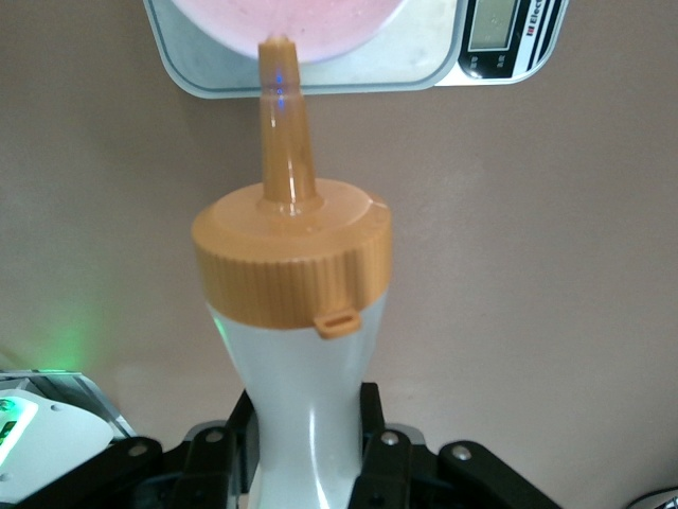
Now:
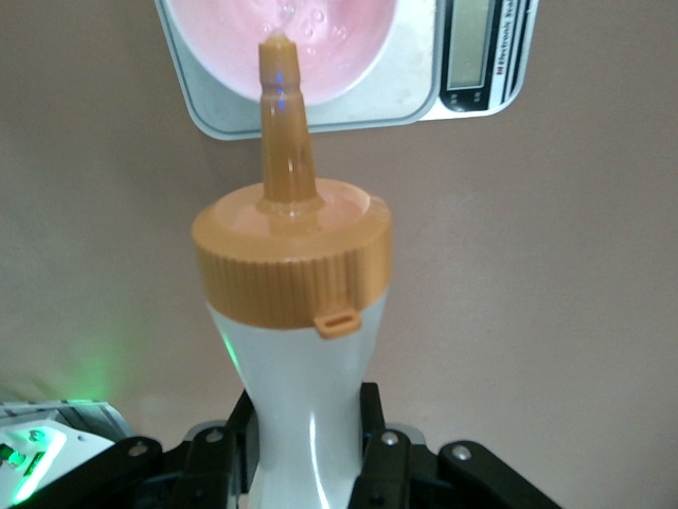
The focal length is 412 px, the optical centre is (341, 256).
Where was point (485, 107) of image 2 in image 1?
[509, 74]
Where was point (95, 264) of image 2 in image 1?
[62, 231]
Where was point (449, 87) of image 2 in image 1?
[470, 48]
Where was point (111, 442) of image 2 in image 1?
[87, 412]
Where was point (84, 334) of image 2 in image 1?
[53, 304]
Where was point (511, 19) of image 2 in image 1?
out of view
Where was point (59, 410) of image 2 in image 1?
[30, 379]
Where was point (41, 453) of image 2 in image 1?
[12, 422]
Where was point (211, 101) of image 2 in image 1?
[190, 50]
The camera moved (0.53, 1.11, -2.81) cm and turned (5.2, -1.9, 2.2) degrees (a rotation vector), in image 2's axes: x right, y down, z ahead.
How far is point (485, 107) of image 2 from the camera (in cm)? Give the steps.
In image 1: (509, 74)
Lens distortion: small
With the camera's turn undone = (509, 74) rotated by (-5.2, 1.9, -2.2) degrees = (513, 109)
Shift in x = 513 - 485 = 28 px
Pixels from centre = 513 - 341 = 172 px
Depth = (focal length * move right - pixels from centre * move ahead) / shift = (412 * 0.53 - 172 * (-2.81)) / 28 = (218.36 - (-483.32)) / 28 = 701.68 / 28 = 25.1 cm
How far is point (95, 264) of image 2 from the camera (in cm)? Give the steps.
In image 1: (62, 231)
Lens distortion: small
With the camera's turn undone = (62, 231) rotated by (-5.2, 1.9, -2.2) degrees = (82, 279)
Shift in y = 279 - 264 = 15 px
Pixels from centre = 279 - 256 = 23 px
Depth = (focal length * move down - pixels from centre * move ahead) / shift = (412 * 1.11 - 23 * (-2.81)) / 15 = (457.32 - (-64.63)) / 15 = 521.95 / 15 = 34.8 cm
